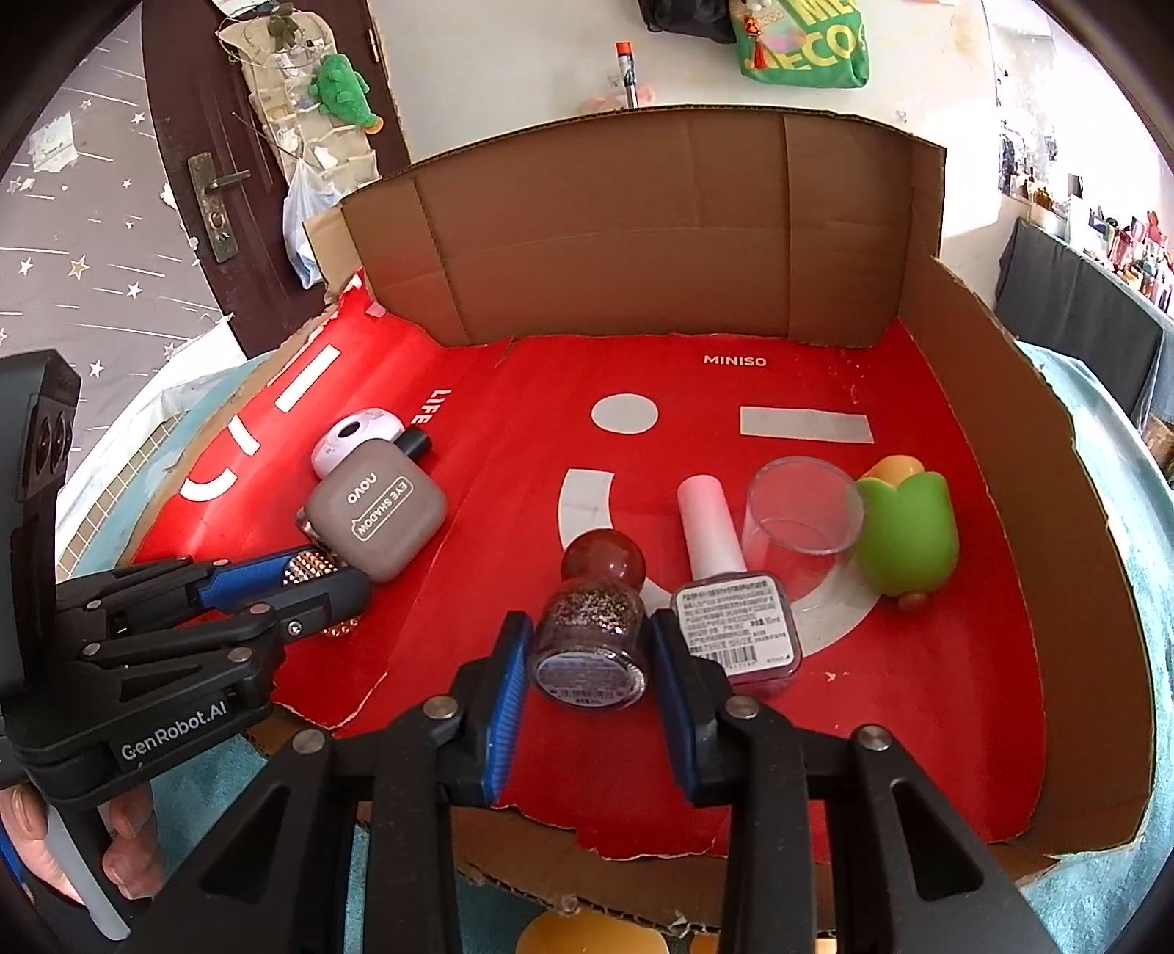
Along the camera's depth axis, the box at <621, 223> relative to the pink nail polish bottle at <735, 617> is farther.
the depth move for the box at <621, 223> to reach the glittery round jar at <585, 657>, relative to the camera, is closer
The vertical direction in the picture that takes the pink nail polish bottle to the box at <621, 223> is up.
